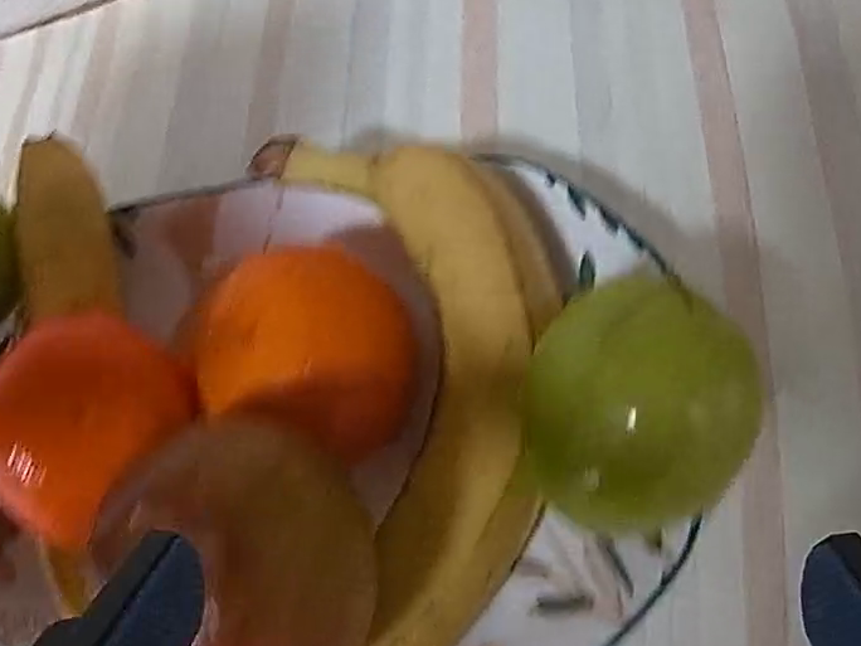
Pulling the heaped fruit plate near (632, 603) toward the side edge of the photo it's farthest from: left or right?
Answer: left
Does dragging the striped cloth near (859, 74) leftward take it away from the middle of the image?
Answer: no
